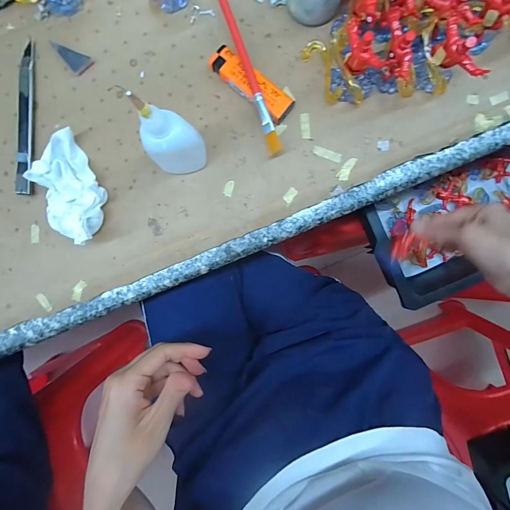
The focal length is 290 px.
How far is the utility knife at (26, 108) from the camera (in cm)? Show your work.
Edge pixels: (28, 42), (24, 195)
Physical size across the line of sight ≈ 13.8 cm
Size in the image = √((28 - 24)² + (195 - 42)²) = 153 px
Distance from the camera = focal length · physical size / size in the image = 290 · 13.8 / 153 = 26.2 cm
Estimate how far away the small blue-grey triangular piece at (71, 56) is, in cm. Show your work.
Edge pixels: (50, 40), (82, 73)
Physical size across the line of sight ≈ 4.2 cm
Size in the image = √((82 - 50)² + (73 - 40)²) = 46 px
Distance from the camera = focal length · physical size / size in the image = 290 · 4.2 / 46 = 26.5 cm
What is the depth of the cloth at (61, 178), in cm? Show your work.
Edge pixels: (44, 148), (93, 236)
Physical size across the line of sight ≈ 8.7 cm
Size in the image = √((93 - 44)² + (236 - 148)²) = 101 px
Distance from the camera = focal length · physical size / size in the image = 290 · 8.7 / 101 = 25.0 cm
